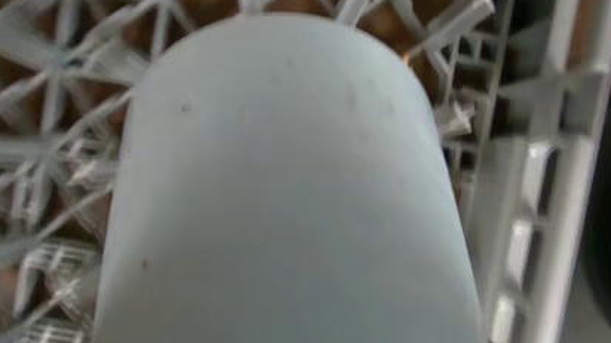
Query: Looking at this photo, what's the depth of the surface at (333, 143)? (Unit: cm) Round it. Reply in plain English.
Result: 8 centimeters from the camera.
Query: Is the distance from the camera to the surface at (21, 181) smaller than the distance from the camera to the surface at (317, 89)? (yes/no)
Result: no
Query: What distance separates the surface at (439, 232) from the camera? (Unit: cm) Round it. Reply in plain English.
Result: Approximately 8 centimeters.
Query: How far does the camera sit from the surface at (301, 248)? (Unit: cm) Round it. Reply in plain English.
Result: 7 centimeters from the camera.
